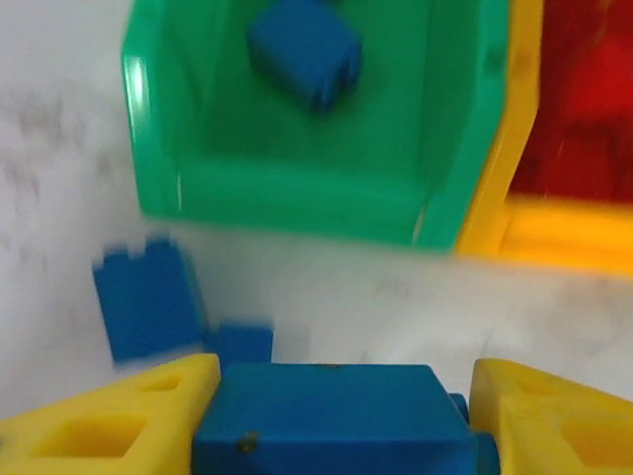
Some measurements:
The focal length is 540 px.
Depth-wise, of point (x=264, y=117) and the held blue brick near (x=332, y=461), the nearer is the held blue brick near (x=332, y=461).
Depth-wise, of point (x=312, y=240) and point (x=360, y=389), the nearer is point (x=360, y=389).
The distance between the camera and point (x=259, y=11) comes out to 250 millimetres.
